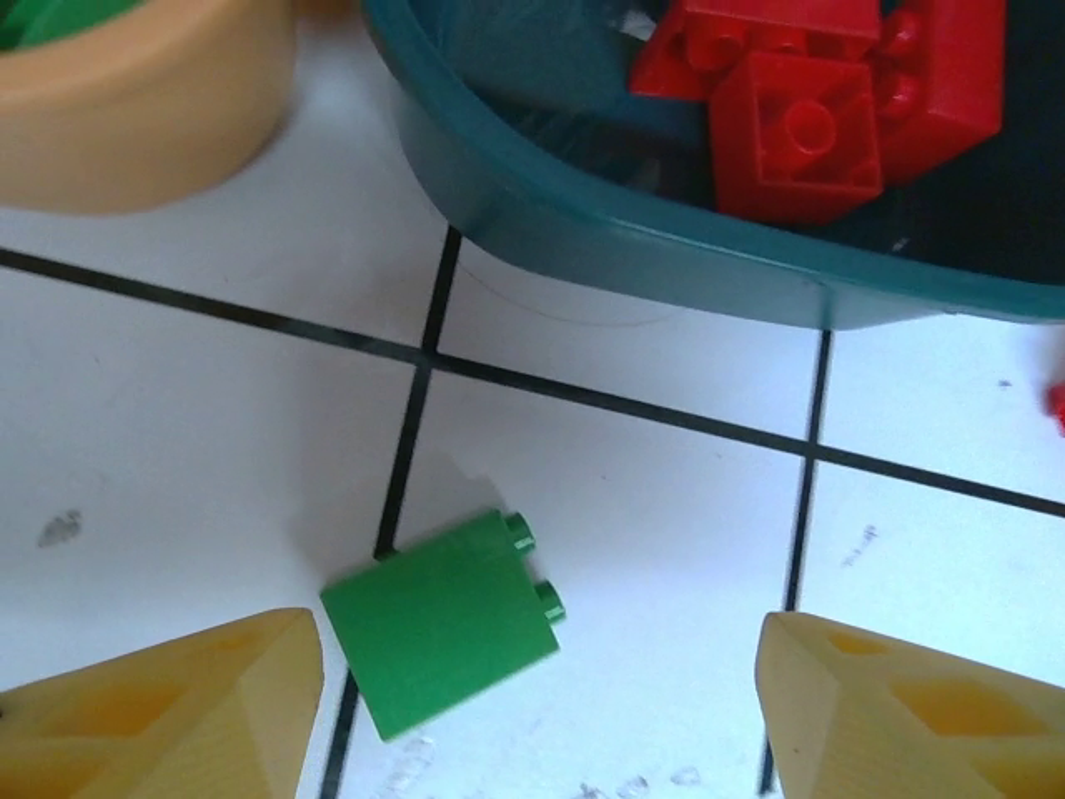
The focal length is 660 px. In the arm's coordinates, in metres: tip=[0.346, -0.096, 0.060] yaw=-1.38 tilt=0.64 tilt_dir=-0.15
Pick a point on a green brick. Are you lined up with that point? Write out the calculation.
Green brick: at (440, 625)
Spot straight below the gripper: (490, 600)
Gap right in the image: about -0.010 m
Gap up in the image: about -0.004 m
Image right, in the arm's axes = (cos(yaw), sin(yaw)) = (cos(-1.38), sin(-1.38)) = (0.190, -0.982)
Image up, in the arm's axes = (-sin(yaw), cos(yaw)) = (0.982, 0.190)
Move = gap right * image right + gap up * image up = -0.010 * (0.190, -0.982) + (-0.004) * (0.982, 0.190) = (-0.006, 0.009) m
Target = tip + move = (0.346, -0.096) + (-0.006, 0.009) = (0.340, -0.087) m
Length of the move = sqrt((-0.006)^2 + 0.009^2) = 0.011 m
Lined up (within 0.02 m)? 0.011 < 0.02, so yes
